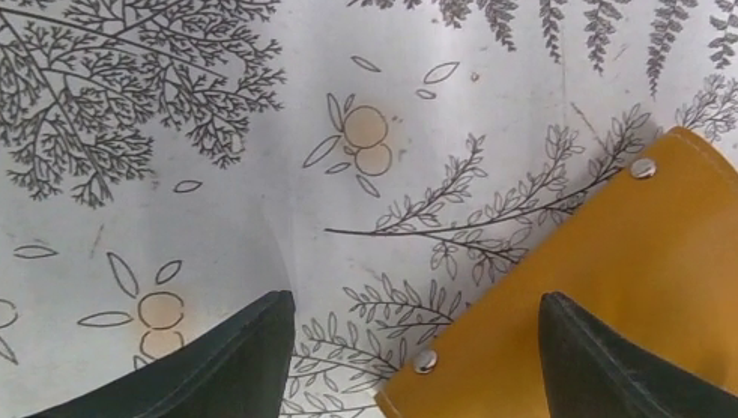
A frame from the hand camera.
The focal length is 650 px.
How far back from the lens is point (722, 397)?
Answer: around 8.3cm
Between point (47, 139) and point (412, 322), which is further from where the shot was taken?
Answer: point (412, 322)
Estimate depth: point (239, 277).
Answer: around 14.9cm
